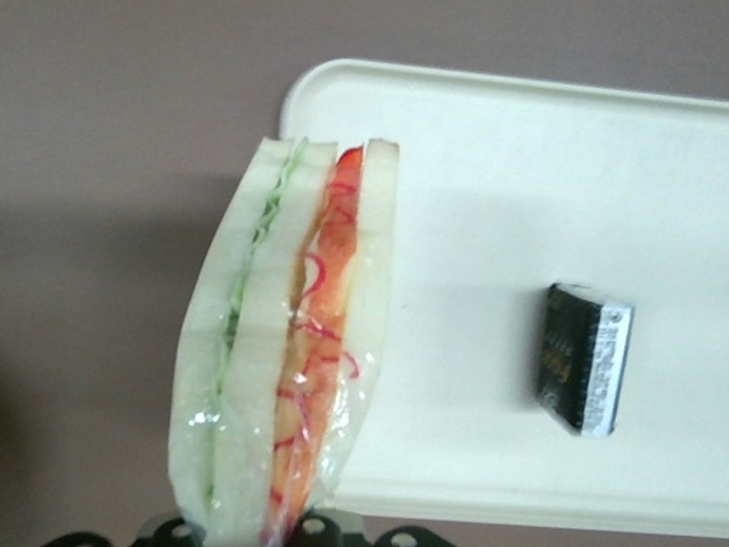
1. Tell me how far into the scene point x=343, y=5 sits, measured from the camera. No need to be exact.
12 inches.
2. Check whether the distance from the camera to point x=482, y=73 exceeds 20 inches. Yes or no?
No.
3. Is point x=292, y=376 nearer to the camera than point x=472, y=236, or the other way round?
Point x=292, y=376.
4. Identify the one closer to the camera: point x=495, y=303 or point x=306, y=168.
Point x=306, y=168.
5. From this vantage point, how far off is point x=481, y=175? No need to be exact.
13 inches.
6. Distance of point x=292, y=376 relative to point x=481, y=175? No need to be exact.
10 inches.
